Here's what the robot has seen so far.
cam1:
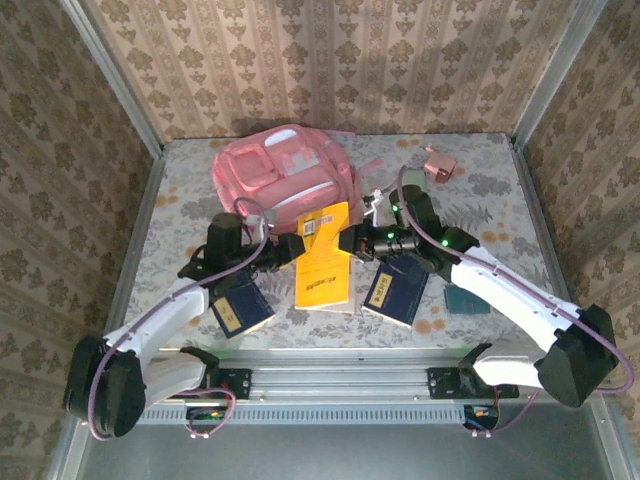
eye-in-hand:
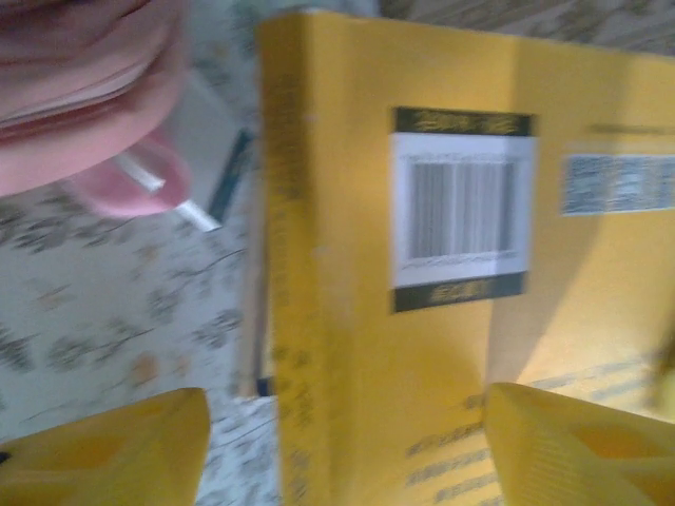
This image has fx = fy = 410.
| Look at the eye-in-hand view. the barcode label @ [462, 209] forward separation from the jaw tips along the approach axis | 0.011 m |
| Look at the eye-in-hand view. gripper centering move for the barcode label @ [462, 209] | 0.023 m right / 0.043 m up |
